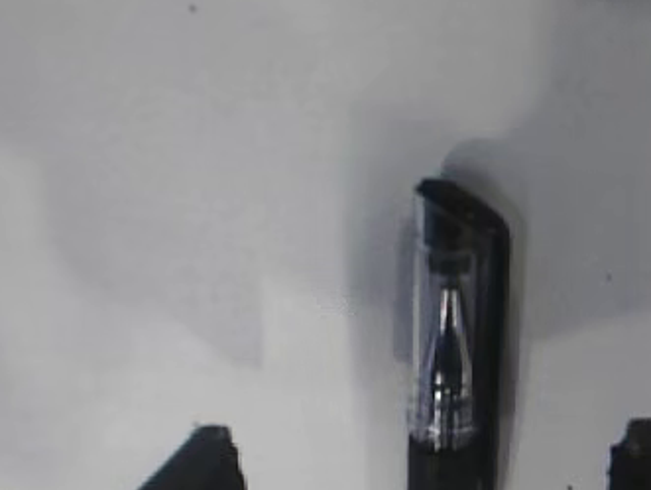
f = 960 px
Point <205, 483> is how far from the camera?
In this image, the depth of point <205, 483> is roughly 10 cm.

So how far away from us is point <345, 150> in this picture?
Point <345, 150> is at a depth of 14 cm.

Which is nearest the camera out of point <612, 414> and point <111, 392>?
Out of point <612, 414> and point <111, 392>, closest to the camera is point <612, 414>.

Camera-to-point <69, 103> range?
From the lens, point <69, 103> is about 15 cm away.

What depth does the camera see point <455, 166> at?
Seen from the camera, point <455, 166> lies at a depth of 13 cm.

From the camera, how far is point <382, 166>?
From the lens, point <382, 166> is about 14 cm away.

